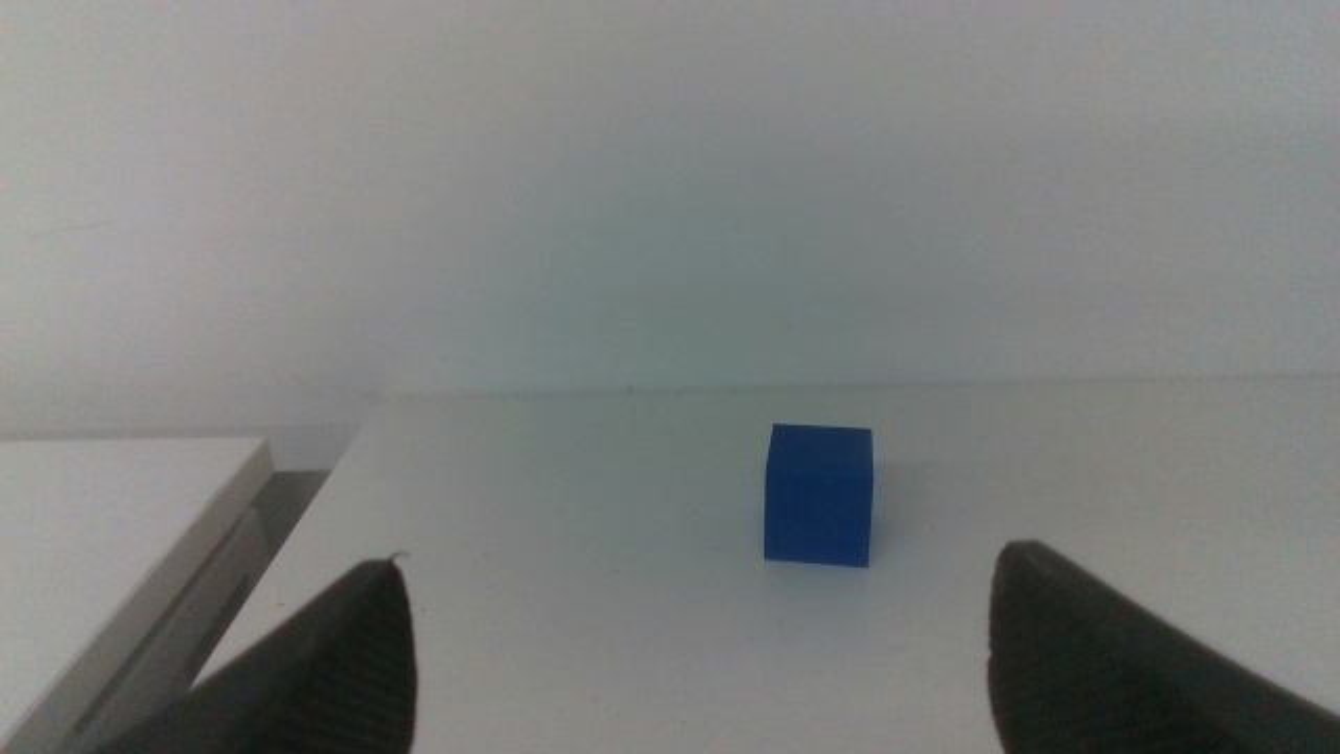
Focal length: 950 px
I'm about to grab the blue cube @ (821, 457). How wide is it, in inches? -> 1.9 in
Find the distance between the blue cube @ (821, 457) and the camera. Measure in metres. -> 0.456 m
